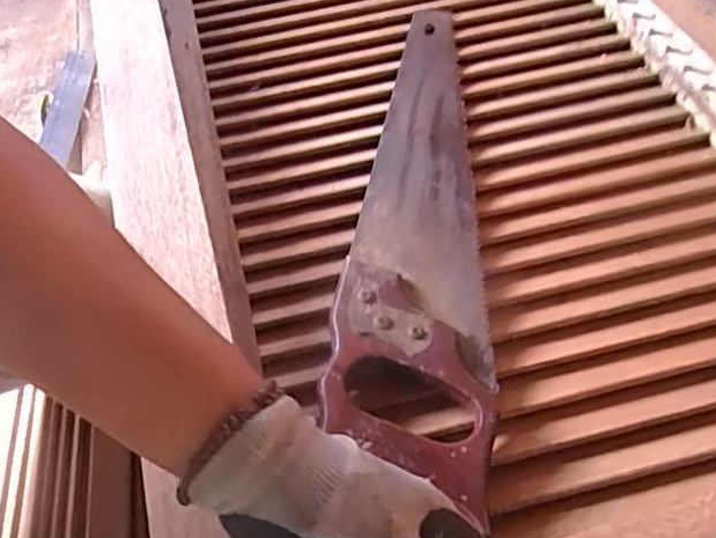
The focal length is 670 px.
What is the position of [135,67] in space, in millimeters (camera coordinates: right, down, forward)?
(-184, -167, 544)

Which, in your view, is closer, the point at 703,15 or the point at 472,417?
the point at 472,417

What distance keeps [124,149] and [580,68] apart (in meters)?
0.399

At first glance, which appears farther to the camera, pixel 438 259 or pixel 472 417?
pixel 438 259

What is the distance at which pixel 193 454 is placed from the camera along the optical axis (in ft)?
0.960

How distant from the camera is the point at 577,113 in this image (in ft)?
1.860

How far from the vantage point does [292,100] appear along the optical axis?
1.923 feet

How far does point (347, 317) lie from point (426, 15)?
0.348 meters

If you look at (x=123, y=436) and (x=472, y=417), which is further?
(x=472, y=417)

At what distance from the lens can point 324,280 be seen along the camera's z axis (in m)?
0.480

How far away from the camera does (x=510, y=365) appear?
432 millimetres

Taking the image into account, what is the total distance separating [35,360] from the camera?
0.988 ft

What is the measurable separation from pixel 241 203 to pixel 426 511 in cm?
29.9

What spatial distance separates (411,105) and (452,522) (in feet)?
1.185

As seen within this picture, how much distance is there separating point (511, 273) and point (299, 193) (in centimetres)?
17.4

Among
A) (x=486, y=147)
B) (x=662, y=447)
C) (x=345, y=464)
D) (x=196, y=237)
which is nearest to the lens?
(x=345, y=464)

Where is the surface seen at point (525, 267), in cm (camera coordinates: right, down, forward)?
(11.8, -0.1, 47.6)

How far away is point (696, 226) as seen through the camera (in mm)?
493

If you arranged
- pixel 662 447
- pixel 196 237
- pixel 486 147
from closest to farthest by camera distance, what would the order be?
pixel 662 447
pixel 196 237
pixel 486 147

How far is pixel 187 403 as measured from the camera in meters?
0.292

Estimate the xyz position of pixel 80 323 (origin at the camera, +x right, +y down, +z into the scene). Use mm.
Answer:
(-125, 24, 296)

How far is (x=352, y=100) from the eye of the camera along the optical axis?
1.920 feet

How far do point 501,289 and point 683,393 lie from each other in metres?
0.127
